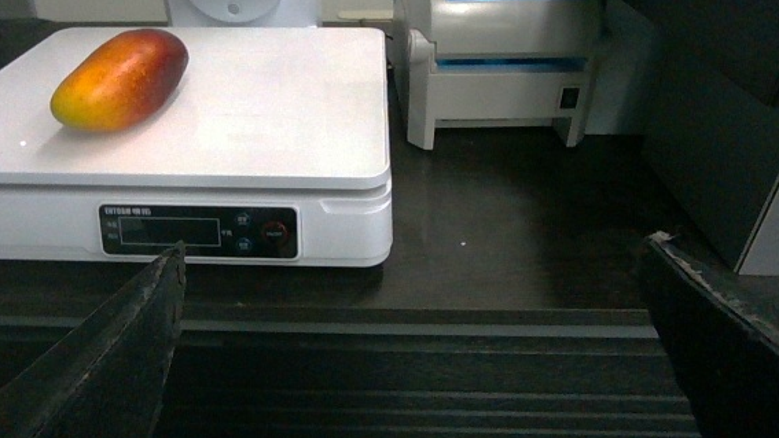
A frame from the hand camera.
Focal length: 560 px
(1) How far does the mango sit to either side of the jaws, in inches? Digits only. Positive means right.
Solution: -6.8
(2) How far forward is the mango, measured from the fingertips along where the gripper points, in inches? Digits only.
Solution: 10.5
